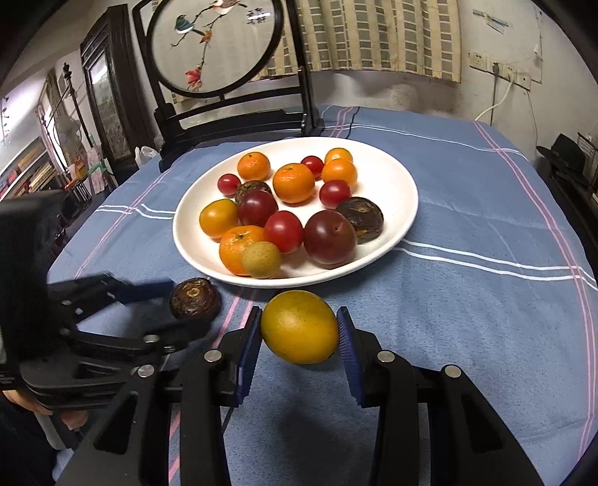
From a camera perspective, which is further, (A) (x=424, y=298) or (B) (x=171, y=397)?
(A) (x=424, y=298)

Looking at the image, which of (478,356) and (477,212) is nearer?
(478,356)

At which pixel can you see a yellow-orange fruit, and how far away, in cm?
(299, 327), 10.2 cm

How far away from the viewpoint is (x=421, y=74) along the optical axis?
55.2cm

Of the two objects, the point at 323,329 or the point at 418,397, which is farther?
the point at 323,329

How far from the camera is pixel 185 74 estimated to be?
0.32 metres

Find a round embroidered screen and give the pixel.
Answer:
[213, 45]

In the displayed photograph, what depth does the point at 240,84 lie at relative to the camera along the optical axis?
0.33 m

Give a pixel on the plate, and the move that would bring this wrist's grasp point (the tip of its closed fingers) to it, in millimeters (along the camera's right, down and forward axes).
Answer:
(392,179), offset (100, -119, 101)

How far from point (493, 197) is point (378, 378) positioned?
0.972ft

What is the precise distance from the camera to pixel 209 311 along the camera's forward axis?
165mm

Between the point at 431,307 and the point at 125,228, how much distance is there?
417mm

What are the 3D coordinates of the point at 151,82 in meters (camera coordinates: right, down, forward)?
(-0.337, -0.390, 0.328)

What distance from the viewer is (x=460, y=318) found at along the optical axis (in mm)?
138

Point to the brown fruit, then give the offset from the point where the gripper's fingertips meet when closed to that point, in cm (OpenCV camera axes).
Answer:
(194, 303), offset (-8.2, 0.1, 3.1)

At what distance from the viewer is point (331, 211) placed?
169mm

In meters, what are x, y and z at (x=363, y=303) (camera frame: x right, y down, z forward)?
(0.047, 0.036, 0.164)

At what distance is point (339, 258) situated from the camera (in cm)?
16.2

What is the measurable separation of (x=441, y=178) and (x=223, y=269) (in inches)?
11.42

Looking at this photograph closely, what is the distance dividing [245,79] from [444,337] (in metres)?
0.47

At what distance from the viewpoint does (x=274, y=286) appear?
0.15 m
